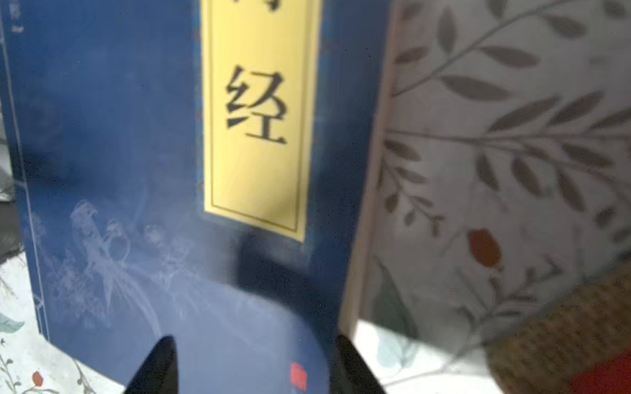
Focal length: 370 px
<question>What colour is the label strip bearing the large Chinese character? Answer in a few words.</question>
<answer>Pale yellow</answer>
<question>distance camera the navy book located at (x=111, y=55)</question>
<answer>Depth: 88 millimeters.</answer>
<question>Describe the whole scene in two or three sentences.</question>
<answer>A dark blue book with a yellow title strip and Chinese characters lies on a white surface patterned with leafy branches. Two dark gripper tips show at the bottom edge, close to the book. A blurry tan object with a patch of red sits in the lower right corner.</answer>
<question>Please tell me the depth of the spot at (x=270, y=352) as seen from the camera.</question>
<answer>Somewhere near 115 millimeters.</answer>
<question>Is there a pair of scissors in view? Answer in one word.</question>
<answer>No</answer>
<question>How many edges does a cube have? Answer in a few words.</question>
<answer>Twelve edges</answer>
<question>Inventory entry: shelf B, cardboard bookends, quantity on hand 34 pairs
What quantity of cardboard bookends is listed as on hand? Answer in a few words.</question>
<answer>34 pairs</answer>
